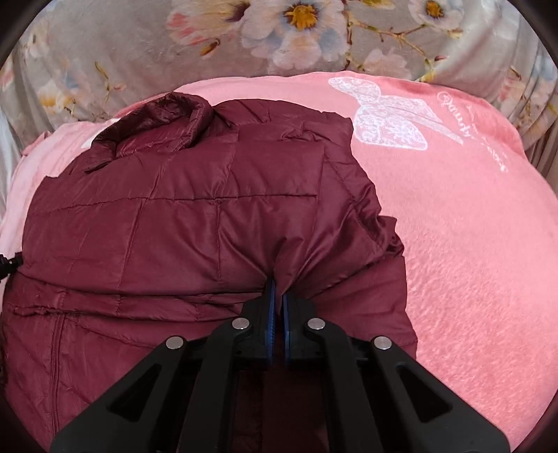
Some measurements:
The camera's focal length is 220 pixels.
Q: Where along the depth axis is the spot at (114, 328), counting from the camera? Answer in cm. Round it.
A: About 9 centimetres from the camera.
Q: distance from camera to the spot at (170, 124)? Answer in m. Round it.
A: I'd estimate 0.27 metres.
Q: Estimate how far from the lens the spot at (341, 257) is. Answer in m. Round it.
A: Somewhere near 0.10 metres.
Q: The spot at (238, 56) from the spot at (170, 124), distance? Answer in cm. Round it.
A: Approximately 23 centimetres.
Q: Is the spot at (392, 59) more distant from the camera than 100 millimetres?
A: Yes
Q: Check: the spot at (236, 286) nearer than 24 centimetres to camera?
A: Yes
